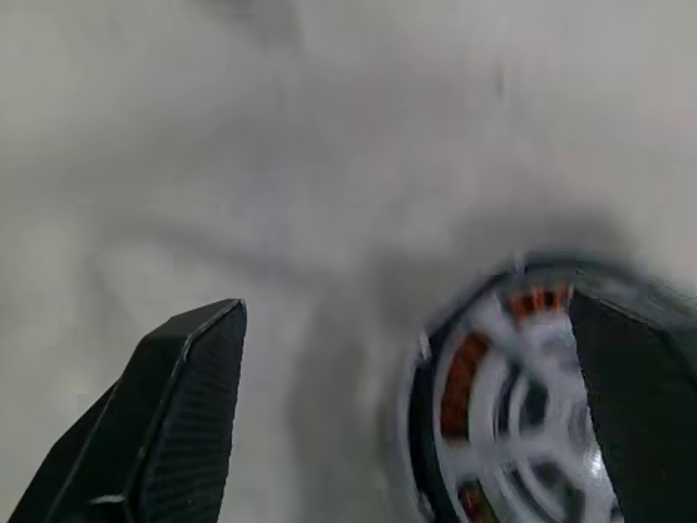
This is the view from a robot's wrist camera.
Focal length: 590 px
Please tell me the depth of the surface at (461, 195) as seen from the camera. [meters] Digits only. 0.189
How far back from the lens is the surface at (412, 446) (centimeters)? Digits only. 14.5
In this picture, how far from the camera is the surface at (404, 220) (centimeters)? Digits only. 18.2
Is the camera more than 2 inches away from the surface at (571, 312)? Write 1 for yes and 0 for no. 1
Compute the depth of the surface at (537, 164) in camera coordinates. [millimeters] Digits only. 199
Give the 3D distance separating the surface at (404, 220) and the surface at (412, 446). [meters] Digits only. 0.069
